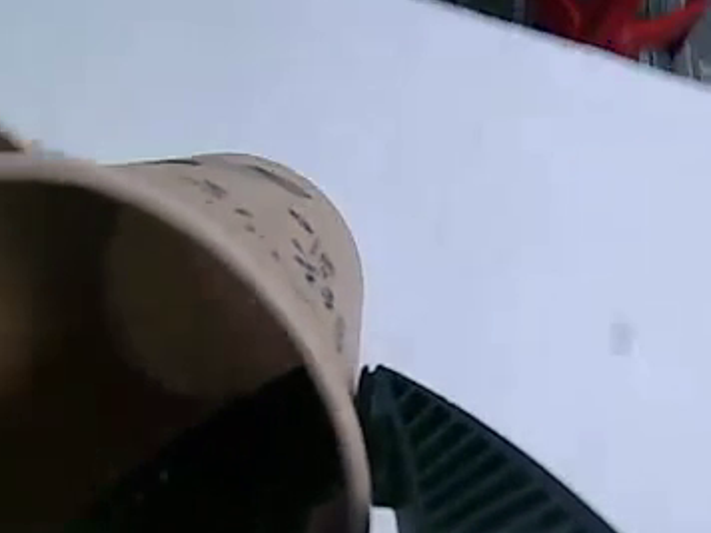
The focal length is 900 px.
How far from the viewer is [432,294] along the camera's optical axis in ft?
1.285

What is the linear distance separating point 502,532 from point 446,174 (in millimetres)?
337

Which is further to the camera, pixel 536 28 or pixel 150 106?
pixel 536 28

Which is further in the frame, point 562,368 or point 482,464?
point 562,368

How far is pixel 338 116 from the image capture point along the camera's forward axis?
423mm

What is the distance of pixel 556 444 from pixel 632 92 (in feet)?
0.680

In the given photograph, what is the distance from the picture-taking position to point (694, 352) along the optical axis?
1.337 ft

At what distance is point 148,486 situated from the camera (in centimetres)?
10.4

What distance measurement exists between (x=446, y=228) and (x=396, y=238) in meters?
0.025

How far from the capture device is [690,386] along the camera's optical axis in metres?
0.399

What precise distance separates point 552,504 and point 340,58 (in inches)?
14.37

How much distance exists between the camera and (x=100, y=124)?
0.392 m

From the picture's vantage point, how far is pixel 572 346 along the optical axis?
39.5cm

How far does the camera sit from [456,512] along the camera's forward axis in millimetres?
99

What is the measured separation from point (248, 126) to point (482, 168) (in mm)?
112

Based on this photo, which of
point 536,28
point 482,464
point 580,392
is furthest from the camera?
point 536,28

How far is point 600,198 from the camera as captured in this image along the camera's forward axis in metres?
0.437

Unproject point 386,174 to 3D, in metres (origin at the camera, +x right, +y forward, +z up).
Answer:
(0.014, 0.414, 0.043)

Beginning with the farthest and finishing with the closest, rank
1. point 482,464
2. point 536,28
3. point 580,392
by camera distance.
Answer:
point 536,28 → point 580,392 → point 482,464

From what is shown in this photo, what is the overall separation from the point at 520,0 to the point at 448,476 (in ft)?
4.816

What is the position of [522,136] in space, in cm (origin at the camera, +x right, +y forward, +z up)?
(8.3, 44.4, 6.5)

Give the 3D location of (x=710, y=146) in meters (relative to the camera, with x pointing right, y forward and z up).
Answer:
(0.190, 0.471, 0.064)
